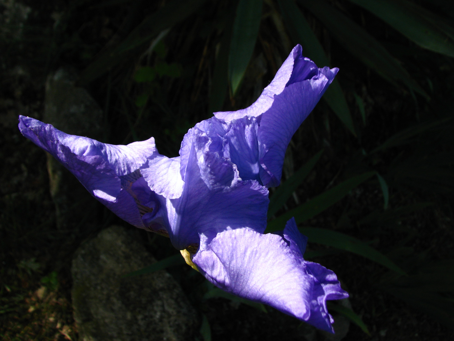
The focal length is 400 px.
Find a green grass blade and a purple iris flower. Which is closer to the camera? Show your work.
Green grass blade: at (317, 203), depth ≈ 23.8 cm
Purple iris flower: at (216, 193), depth ≈ 13.7 cm
Comparison: 13.7 < 23.8
Closer to the camera: purple iris flower
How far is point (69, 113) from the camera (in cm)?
32.0
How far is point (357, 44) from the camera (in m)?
0.277
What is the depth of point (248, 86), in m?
0.316
